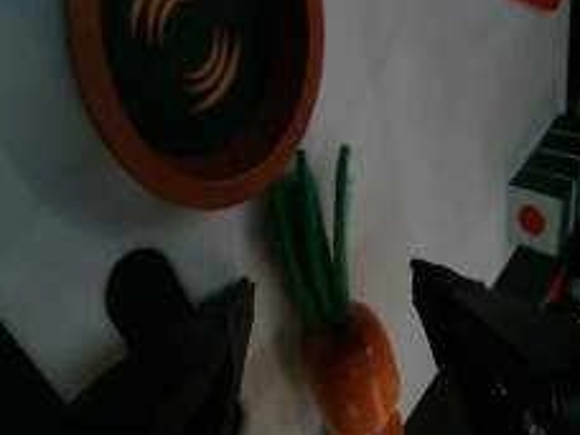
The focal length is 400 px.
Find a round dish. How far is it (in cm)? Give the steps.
Pixel: (194, 24)
Opposite edges: (72, 52), (321, 52)
Span in pixels = 321 - 72 = 249 px
Physical span: about 6.3 cm
Depth = focal length * physical span / span in pixels = 400 * 6.3 / 249 = 10.1 cm
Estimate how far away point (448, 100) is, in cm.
21.9
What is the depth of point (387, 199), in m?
0.202
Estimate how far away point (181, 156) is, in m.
0.113
